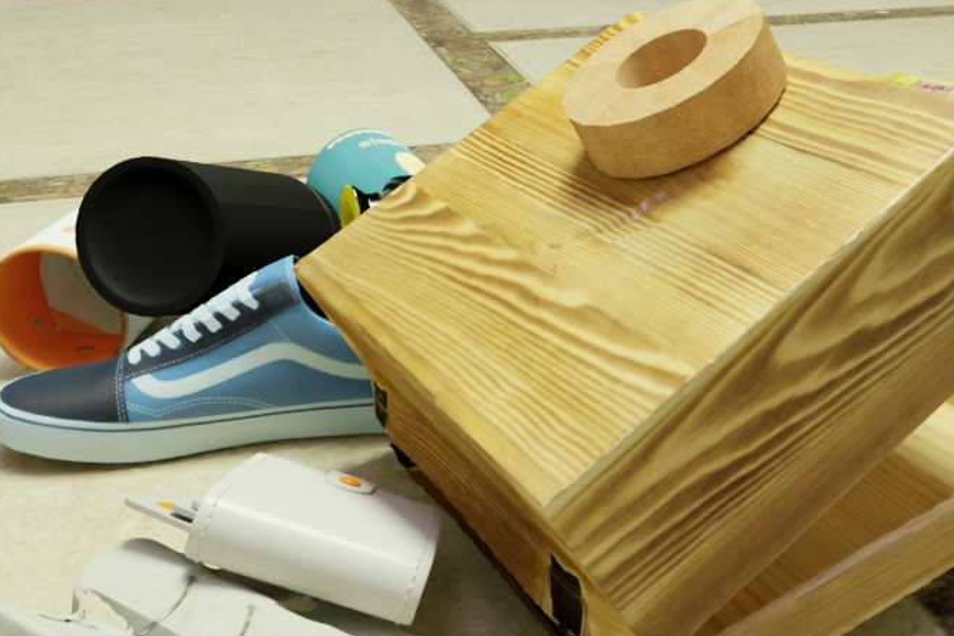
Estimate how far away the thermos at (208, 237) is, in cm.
79.8
